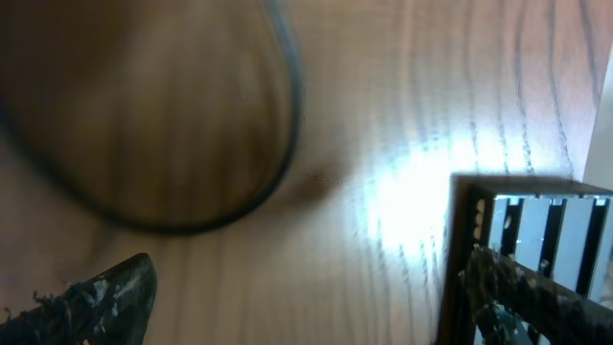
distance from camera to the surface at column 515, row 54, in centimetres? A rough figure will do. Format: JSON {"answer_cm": 15}
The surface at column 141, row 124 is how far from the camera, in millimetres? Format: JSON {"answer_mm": 148}
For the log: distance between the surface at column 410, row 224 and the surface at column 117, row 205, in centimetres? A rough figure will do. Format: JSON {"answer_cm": 15}
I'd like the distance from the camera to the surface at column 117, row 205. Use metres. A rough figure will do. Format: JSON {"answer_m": 0.15}
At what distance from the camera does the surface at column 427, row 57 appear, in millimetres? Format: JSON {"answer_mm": 149}
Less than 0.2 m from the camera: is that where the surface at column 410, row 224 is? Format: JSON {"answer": true}
